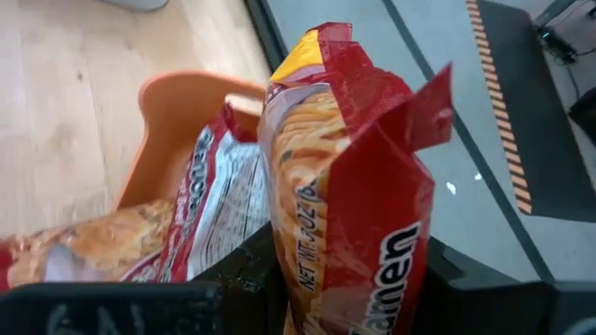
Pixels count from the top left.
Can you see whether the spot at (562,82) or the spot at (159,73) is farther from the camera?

The spot at (562,82), I'd say.

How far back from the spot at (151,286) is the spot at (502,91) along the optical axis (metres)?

Depth difference is 1.51 meters.

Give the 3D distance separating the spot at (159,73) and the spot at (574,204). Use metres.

Roughly 1.76 meters in a straight line.

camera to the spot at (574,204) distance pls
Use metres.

That's 1.36 meters.

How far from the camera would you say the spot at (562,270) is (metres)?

I'd estimate 1.22 meters.

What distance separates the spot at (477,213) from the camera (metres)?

It's 1.23 meters away.

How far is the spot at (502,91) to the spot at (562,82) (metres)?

0.46 meters

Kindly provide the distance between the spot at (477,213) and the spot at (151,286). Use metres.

About 1.42 meters, straight-line.

